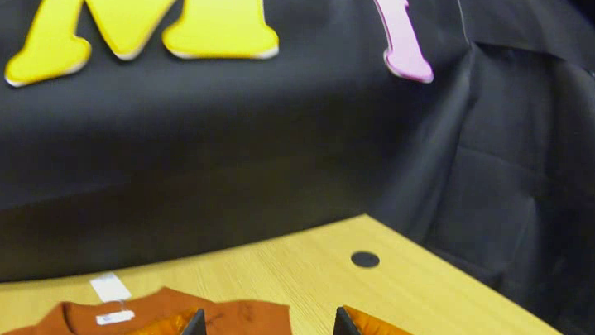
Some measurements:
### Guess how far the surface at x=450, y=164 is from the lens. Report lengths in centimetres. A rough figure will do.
71 cm

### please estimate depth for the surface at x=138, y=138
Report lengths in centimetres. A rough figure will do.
27 cm

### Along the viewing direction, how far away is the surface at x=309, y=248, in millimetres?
467 mm

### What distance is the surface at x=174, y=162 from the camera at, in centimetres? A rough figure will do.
31 cm

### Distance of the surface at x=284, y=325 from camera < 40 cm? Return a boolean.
true

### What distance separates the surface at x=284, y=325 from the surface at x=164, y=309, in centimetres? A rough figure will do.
16 cm

